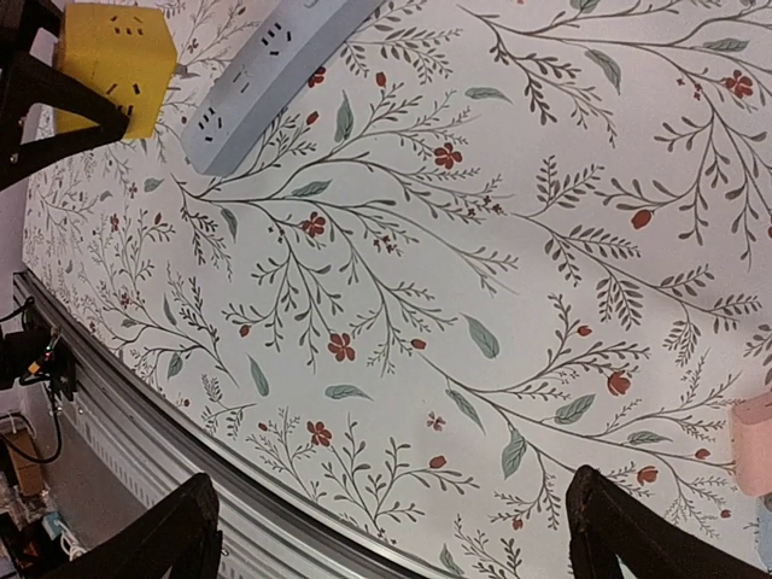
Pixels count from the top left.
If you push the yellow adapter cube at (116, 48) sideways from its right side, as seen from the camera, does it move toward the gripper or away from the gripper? away from the gripper
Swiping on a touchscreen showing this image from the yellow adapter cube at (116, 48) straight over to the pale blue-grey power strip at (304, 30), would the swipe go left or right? right
